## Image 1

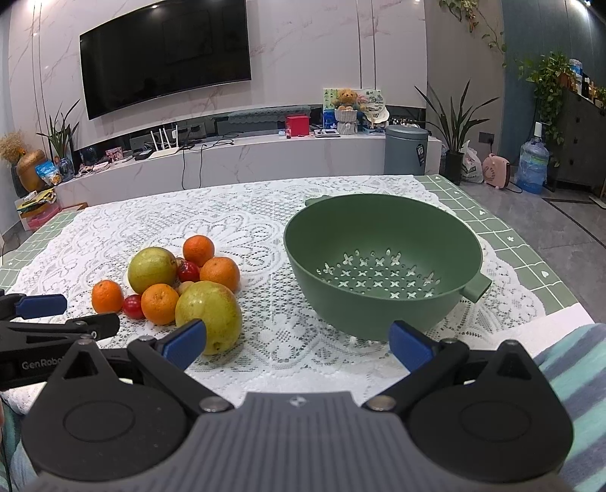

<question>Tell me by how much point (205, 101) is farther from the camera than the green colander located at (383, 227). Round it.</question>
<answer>1.3 m</answer>
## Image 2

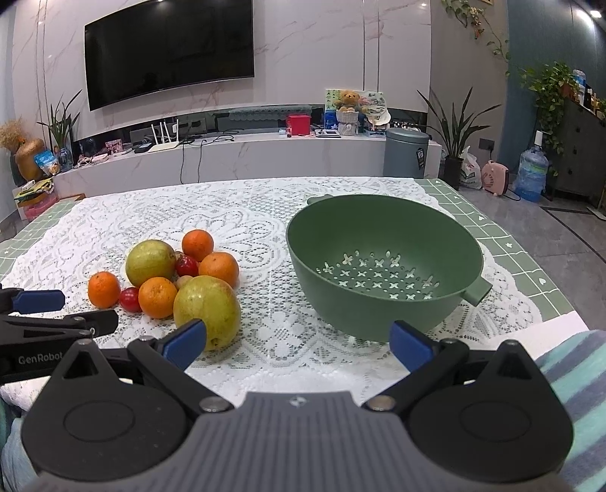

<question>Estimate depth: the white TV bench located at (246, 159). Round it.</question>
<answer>1.6 m</answer>
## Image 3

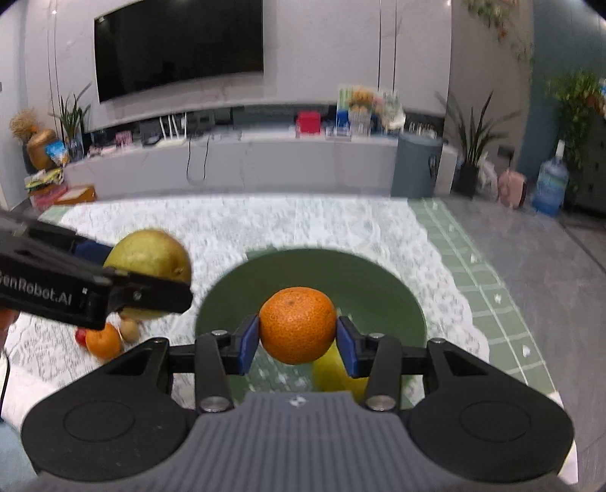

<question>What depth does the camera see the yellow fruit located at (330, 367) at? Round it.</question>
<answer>0.2 m</answer>
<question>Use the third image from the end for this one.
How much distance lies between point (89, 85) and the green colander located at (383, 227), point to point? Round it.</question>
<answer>2.2 m</answer>
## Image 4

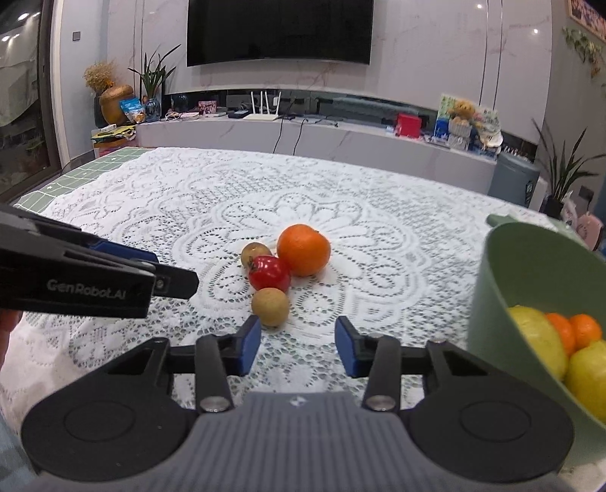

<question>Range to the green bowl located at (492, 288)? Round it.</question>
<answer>0.1 m</answer>
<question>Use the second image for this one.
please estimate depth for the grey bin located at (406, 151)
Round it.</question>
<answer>1.4 m</answer>
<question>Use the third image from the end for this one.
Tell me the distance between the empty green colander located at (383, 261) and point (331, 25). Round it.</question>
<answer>1.8 m</answer>
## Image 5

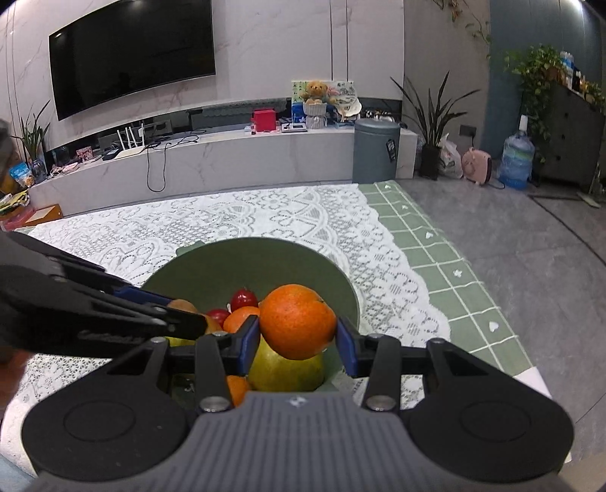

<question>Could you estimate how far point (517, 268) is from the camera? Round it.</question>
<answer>1.0 m</answer>
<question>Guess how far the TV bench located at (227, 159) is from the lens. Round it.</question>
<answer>1.5 m</answer>
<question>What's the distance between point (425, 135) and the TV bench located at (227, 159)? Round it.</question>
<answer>1.3 m</answer>
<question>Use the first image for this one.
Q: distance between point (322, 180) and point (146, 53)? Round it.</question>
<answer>1.7 m</answer>
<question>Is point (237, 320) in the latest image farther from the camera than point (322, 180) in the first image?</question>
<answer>no</answer>
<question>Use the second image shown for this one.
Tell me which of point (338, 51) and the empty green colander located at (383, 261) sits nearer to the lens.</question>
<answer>the empty green colander located at (383, 261)</answer>
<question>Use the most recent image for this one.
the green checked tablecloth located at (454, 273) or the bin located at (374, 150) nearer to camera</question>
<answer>the green checked tablecloth</answer>
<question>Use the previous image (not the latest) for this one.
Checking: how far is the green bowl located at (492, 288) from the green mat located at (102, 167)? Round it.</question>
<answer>0.7 m</answer>
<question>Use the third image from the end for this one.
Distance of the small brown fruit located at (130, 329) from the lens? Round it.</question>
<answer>0.3 m</answer>
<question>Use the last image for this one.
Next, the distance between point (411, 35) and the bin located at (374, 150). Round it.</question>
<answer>1.0 m</answer>
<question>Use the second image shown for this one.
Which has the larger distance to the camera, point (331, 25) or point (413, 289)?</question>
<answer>point (331, 25)</answer>
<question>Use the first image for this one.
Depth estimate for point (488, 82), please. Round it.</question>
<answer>1.5 m</answer>
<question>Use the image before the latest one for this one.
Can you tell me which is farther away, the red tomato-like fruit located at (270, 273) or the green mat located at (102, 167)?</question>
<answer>the green mat</answer>
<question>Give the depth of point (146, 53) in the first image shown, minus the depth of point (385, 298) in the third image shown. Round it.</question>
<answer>1.0 m</answer>
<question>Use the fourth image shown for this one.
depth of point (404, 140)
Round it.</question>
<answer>1.4 m</answer>
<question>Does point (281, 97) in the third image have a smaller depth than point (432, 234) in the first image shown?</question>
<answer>no</answer>
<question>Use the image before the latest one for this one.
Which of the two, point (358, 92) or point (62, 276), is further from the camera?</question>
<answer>point (358, 92)</answer>
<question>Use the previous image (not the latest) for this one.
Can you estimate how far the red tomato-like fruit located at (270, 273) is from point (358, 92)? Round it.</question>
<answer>1.7 m</answer>
